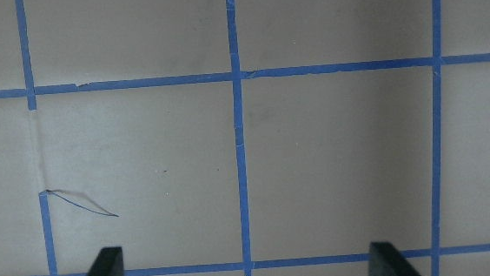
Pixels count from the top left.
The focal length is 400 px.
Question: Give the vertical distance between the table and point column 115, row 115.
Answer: 0.0 inches

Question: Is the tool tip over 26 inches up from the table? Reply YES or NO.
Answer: NO

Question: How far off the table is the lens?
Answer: 18.9 inches

